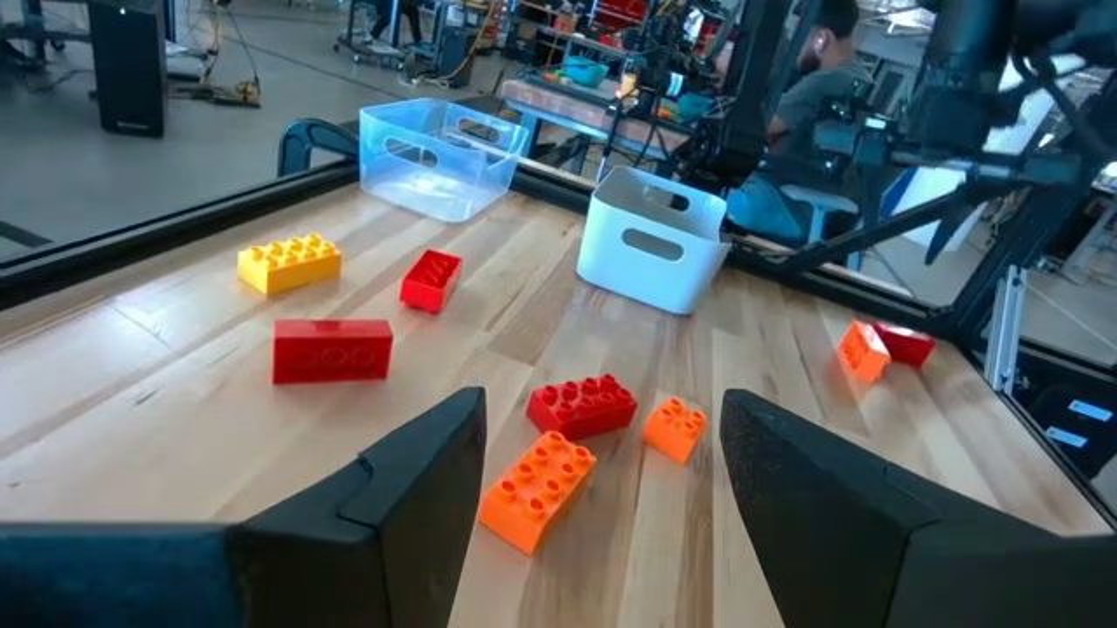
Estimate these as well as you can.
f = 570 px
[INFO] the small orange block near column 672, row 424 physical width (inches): 1.3
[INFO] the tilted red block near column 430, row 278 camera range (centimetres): 42.8
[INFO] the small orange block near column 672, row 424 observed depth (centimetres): 35.3
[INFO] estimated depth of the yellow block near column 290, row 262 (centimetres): 39.5
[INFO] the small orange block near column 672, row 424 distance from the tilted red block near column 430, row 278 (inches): 8.2
